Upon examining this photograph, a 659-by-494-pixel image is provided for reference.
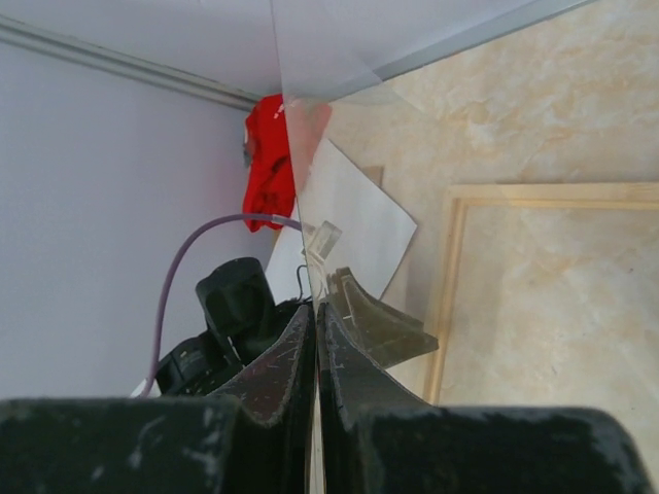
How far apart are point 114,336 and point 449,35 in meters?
0.71

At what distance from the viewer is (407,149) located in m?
0.58

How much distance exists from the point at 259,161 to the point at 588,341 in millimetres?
610

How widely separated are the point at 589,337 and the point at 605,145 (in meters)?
0.17

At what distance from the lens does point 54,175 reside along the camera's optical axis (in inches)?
28.25

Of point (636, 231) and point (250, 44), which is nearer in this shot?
point (636, 231)

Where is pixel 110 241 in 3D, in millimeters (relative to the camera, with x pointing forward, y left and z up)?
(770, 380, 10)

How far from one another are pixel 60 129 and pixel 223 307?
50.5cm

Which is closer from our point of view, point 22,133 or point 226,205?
point 22,133

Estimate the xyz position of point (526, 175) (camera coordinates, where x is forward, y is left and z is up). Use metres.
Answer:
(0.446, -0.198, 0.072)

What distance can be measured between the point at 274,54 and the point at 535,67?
0.40 m

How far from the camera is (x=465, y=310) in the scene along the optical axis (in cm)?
49.0

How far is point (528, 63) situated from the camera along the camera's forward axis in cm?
45.6

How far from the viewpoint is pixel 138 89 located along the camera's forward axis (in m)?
0.78

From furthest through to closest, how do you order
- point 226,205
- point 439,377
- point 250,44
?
point 226,205 > point 250,44 > point 439,377

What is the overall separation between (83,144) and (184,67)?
216 mm

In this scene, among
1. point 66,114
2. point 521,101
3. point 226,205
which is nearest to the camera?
point 521,101

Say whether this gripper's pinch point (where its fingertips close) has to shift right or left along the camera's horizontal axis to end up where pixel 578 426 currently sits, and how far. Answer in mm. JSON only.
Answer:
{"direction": "right", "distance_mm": 22}

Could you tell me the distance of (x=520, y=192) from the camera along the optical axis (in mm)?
448

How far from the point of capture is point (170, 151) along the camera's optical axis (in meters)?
0.82

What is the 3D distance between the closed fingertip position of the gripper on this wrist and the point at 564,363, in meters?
0.34

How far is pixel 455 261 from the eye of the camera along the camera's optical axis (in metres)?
0.51

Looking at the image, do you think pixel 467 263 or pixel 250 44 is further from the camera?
pixel 250 44

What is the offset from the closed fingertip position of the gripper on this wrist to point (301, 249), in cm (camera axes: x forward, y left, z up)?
(64.1, 4.6, 1.7)

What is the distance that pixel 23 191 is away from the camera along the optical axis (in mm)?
695

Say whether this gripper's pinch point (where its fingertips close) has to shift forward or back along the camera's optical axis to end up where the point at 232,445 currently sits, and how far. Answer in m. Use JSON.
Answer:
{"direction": "back", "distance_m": 0.115}

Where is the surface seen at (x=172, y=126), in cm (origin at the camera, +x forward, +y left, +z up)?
(81.8, 28.8, 22.2)
